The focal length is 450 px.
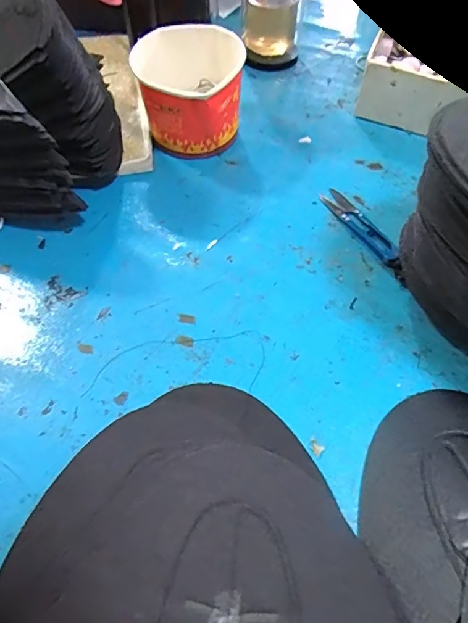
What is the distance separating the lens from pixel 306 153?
19.27 inches

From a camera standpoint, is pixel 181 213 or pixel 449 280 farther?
pixel 181 213

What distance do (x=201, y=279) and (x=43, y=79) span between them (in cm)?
21.2

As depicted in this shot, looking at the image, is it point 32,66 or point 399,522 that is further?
point 32,66

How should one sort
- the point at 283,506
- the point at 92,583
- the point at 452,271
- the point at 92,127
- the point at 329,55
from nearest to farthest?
the point at 92,583, the point at 283,506, the point at 452,271, the point at 92,127, the point at 329,55

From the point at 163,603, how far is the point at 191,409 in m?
0.117

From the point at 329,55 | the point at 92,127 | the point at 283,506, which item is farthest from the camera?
the point at 329,55

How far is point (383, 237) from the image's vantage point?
0.418 m

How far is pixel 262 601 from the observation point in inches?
9.24

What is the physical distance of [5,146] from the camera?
34.9cm

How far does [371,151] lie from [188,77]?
222 mm

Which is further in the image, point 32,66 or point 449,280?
point 32,66

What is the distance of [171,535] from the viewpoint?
24.9 cm

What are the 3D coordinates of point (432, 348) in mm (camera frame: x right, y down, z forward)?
(158, 29, 355)

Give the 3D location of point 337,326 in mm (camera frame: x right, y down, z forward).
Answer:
(85, 12, 366)

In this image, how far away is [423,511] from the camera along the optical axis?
0.281m

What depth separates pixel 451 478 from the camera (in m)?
0.293

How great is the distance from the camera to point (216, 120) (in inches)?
17.39

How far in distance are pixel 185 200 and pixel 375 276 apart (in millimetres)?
198

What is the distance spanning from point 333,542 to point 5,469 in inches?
8.63

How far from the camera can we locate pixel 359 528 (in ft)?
0.923

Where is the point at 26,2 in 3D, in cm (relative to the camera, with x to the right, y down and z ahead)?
(-16.7, -24.8, 35.8)

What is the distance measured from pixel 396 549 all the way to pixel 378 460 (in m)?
0.054
